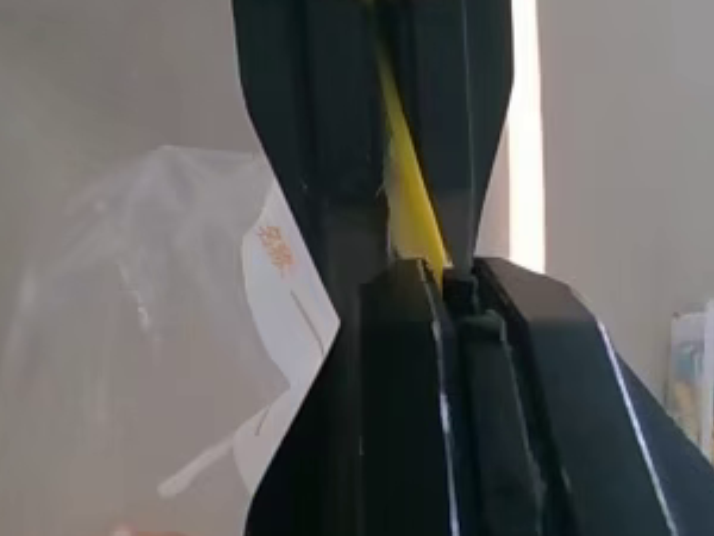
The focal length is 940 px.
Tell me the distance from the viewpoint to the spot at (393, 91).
It's roughly 4.8 in from the lens.
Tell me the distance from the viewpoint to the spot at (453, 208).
It's roughly 5.0 in from the lens.
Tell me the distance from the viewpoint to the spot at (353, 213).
It's roughly 5.0 in from the lens.
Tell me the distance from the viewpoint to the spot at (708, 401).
It's roughly 19.0 in from the lens.
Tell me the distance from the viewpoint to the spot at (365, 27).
It's roughly 4.7 in from the lens.
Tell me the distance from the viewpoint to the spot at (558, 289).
It's roughly 3.3 in from the lens.
